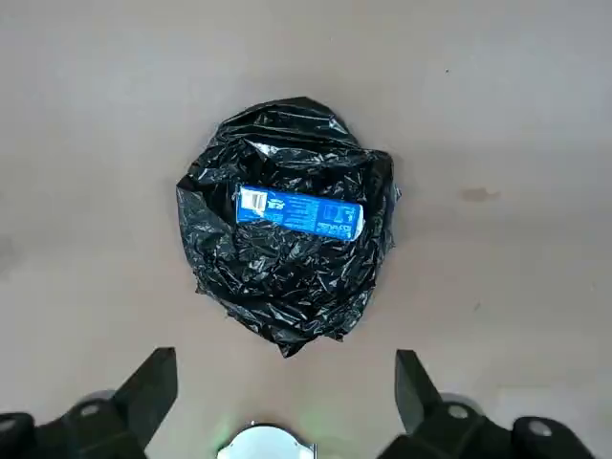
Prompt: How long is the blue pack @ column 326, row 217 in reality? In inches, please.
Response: About 7.2 in.

